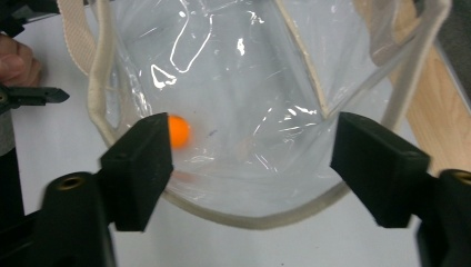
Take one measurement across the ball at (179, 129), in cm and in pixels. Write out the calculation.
Physical size ≈ 3.8 cm
Edges: (179, 117), (179, 148)
Size in pixels = 148 - 117 = 31 px
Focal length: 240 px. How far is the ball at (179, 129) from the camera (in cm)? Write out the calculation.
Distance = focal length * physical size / size in pixels = 240 * 3.8 / 31 = 29.4 cm
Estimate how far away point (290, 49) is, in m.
0.33
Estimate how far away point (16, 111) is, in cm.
32.1
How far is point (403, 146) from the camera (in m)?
0.07
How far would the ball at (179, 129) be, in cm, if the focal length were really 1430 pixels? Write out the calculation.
Distance = focal length * physical size / size in pixels = 1430 * 3.8 / 31 = 175.3 cm
